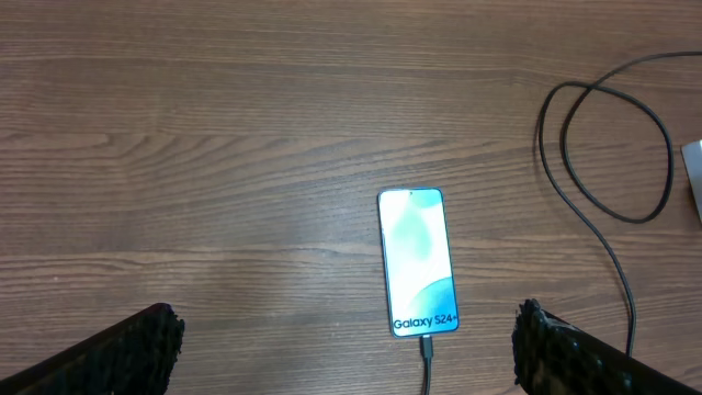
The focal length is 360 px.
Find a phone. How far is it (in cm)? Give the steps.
Pixel: (422, 305)
Endpoints: (410, 189), (425, 334)
Span in pixels = √((425 - 410)² + (334 - 189)²) = 146 px
Physical span ≈ 15.7 cm
Depth = focal length · physical span / span in pixels = 360 · 15.7 / 146 = 38.7 cm
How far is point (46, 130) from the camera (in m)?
0.361
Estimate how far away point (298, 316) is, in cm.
36.5
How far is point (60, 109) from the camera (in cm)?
36.7
